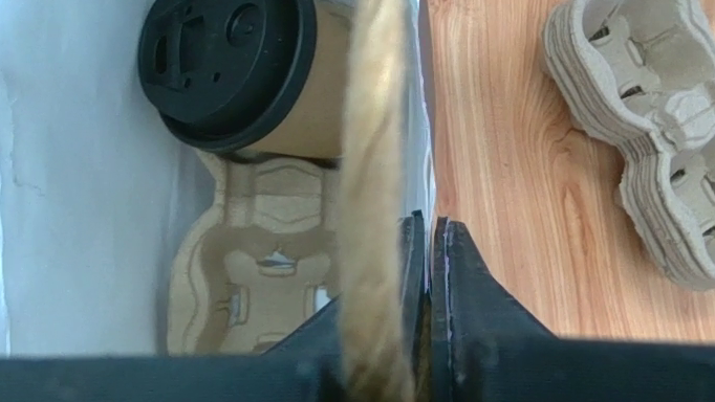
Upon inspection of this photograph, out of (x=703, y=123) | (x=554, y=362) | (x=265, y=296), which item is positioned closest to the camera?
(x=554, y=362)

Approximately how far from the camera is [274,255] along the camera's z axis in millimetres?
356

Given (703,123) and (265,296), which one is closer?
(265,296)

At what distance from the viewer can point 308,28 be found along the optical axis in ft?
0.89

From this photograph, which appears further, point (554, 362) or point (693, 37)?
point (693, 37)

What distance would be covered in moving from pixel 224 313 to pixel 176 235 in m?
0.05

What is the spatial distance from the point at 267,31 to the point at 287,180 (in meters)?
0.10

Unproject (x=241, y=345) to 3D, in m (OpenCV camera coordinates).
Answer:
(-0.058, 0.073, 0.356)

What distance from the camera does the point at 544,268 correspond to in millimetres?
447

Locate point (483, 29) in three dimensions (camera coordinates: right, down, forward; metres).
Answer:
(0.089, -0.120, 0.462)

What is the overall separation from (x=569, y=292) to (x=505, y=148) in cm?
10.7

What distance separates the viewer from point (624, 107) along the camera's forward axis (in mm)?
390

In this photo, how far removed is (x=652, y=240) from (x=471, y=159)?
126mm

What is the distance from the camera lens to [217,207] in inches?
13.86

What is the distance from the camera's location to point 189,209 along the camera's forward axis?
36.0 centimetres

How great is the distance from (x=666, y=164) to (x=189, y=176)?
10.76 inches

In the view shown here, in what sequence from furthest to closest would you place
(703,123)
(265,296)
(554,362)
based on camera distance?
(703,123) > (265,296) > (554,362)

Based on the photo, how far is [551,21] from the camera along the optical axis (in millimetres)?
414

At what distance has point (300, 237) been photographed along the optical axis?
355mm

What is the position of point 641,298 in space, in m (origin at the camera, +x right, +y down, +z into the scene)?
(0.200, 0.069, 0.462)

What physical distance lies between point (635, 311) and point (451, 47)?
0.22m

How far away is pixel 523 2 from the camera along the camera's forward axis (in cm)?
47.4
